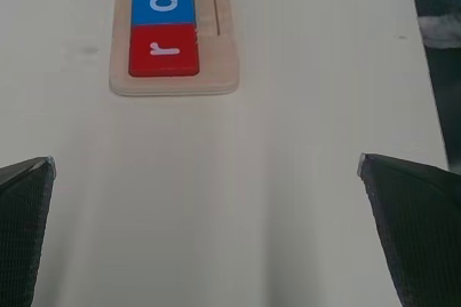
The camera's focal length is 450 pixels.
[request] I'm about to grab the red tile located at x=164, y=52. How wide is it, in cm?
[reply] 3.2 cm, roughly.
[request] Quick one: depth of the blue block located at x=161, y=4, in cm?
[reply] Around 23.9 cm.
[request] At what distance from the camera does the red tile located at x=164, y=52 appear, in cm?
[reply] 22.0 cm or so.
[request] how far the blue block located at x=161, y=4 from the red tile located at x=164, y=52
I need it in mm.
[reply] I get 34 mm.
